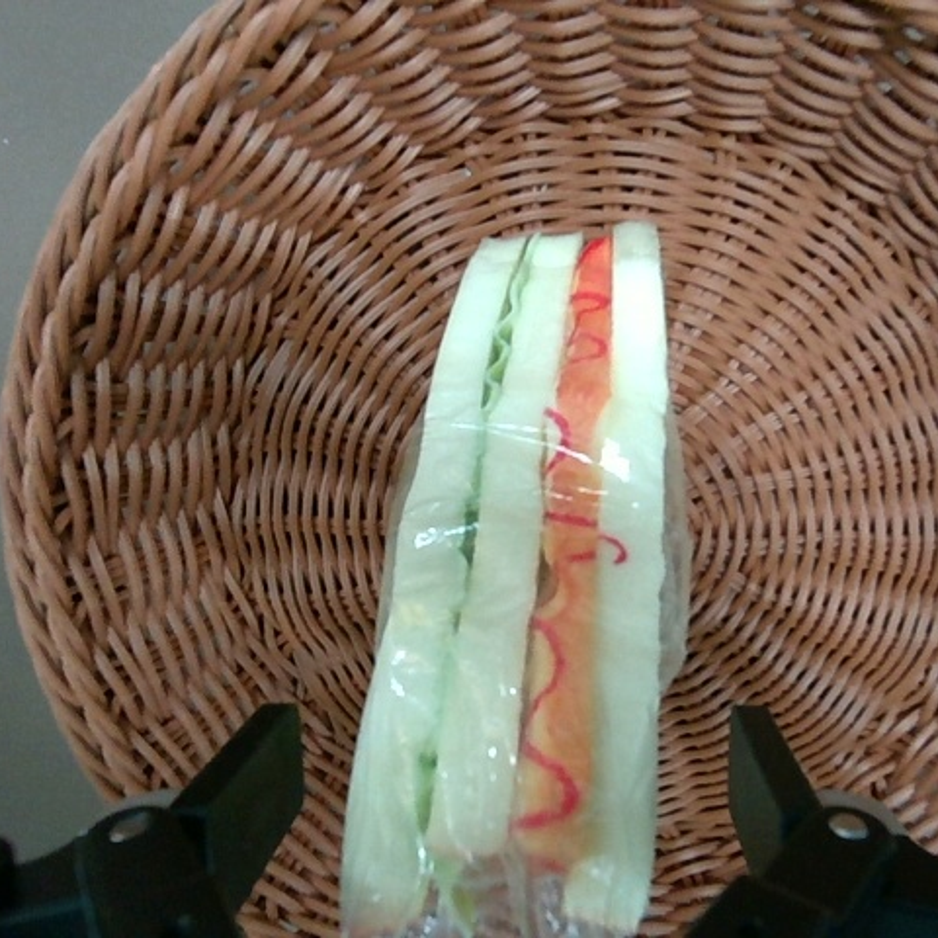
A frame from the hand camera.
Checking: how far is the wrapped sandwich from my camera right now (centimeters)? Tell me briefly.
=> Approximately 13.0 cm.
